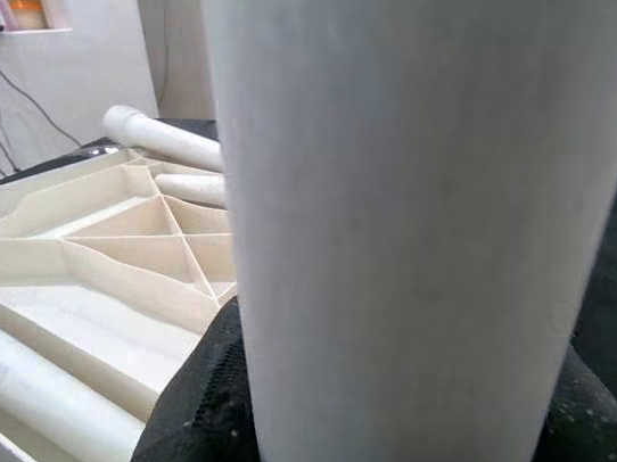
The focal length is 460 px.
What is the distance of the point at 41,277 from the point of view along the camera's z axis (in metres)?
0.328

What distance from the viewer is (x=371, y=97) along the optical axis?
0.140 ft

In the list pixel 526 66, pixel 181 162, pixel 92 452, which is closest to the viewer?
pixel 526 66

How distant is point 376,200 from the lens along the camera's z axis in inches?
1.84

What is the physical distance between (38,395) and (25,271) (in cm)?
13.9

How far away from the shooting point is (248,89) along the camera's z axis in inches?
1.88

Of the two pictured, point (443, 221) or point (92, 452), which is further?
point (92, 452)

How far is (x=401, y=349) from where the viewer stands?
5.3 centimetres

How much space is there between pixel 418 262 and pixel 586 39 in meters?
0.025

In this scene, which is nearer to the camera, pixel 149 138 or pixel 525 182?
pixel 525 182

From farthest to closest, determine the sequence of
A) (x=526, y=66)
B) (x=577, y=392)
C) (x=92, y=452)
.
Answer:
1. (x=92, y=452)
2. (x=577, y=392)
3. (x=526, y=66)

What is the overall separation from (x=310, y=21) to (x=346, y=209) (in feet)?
0.059

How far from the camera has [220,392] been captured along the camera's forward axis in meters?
0.062

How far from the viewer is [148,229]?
1.266 ft

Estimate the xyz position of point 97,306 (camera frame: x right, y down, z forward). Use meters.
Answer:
(-0.134, 0.048, 0.298)

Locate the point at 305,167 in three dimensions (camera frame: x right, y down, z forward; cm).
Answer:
(0.0, -0.6, 4.8)

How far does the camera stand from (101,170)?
455 mm

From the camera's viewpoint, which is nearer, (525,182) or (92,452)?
(525,182)

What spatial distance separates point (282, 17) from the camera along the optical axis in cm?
4.3

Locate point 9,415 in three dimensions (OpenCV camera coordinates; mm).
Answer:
(-142, 88, 225)

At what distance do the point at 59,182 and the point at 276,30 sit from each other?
44.3cm

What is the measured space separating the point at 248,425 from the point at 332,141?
38mm

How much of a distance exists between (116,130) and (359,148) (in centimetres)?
49.2
